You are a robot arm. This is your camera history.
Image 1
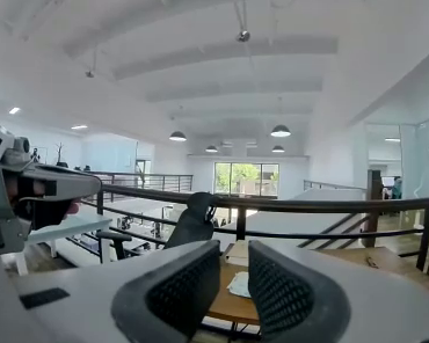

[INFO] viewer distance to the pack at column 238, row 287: 0.59 meters
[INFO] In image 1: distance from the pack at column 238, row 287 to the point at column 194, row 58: 4.06 meters
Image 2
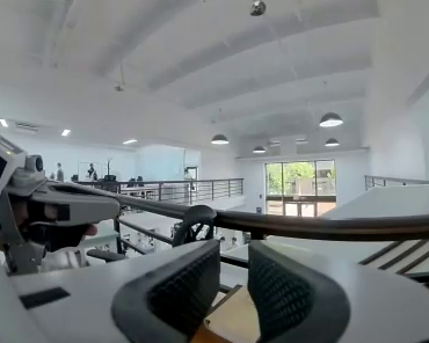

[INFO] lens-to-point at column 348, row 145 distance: 4.78 meters
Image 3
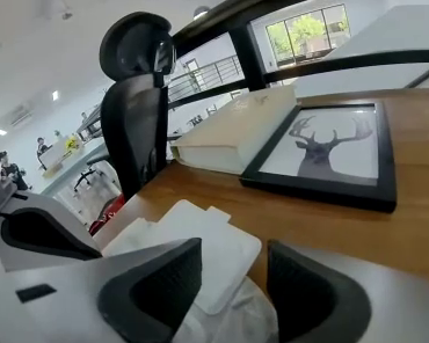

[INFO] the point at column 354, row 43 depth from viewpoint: 1.03 meters
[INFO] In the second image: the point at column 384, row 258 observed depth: 1.26 meters
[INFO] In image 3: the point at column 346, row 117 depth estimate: 0.20 meters
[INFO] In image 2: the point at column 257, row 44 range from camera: 2.69 meters
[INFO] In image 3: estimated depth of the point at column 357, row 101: 0.22 meters
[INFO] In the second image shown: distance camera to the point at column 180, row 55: 3.30 meters
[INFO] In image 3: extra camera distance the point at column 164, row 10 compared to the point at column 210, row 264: 3.55 meters
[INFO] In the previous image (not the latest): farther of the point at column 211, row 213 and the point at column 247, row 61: The point at column 247, row 61
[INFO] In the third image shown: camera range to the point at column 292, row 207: 0.15 meters
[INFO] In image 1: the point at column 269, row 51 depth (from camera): 2.88 meters
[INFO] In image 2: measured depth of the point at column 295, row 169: 5.62 meters
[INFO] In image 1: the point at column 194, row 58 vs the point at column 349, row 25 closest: The point at column 349, row 25
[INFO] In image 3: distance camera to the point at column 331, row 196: 0.13 meters
